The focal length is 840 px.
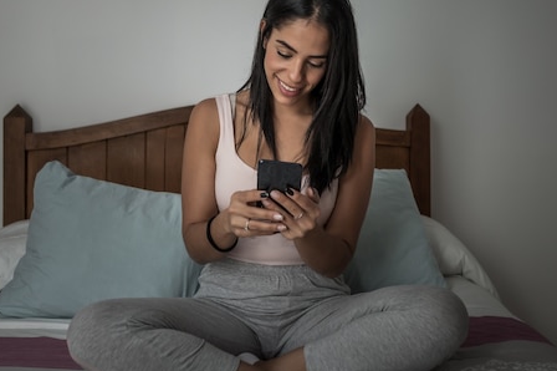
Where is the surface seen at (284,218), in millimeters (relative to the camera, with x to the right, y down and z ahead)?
(10, 61, 1543)

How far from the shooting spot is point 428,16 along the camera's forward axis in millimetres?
2810

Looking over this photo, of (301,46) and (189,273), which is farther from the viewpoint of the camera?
(189,273)

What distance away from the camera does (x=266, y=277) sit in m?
1.68

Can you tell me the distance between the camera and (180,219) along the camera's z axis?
2.17 metres

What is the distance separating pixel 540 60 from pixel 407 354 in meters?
1.77

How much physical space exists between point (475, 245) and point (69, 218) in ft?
4.65

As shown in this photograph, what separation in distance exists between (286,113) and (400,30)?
1079 mm

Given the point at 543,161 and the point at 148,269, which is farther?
the point at 543,161

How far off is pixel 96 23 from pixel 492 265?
1.56 m

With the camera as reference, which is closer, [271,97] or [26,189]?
[271,97]

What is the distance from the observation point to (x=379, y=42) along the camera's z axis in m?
2.79

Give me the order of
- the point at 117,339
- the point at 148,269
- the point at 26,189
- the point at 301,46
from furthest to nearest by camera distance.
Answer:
the point at 26,189 > the point at 148,269 > the point at 301,46 > the point at 117,339

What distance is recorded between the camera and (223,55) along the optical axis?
2721 millimetres

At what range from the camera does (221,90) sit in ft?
8.94

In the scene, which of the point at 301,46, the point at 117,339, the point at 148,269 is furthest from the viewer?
the point at 148,269

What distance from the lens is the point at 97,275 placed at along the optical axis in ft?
6.74

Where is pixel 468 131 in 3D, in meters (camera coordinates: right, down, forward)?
(0.65, -0.18, 2.84)

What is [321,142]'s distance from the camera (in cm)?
178

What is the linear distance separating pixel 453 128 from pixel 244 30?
779mm

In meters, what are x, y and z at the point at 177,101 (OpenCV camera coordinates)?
(-0.33, -0.27, 2.71)

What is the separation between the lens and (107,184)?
89.2 inches

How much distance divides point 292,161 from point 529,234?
1.37 m
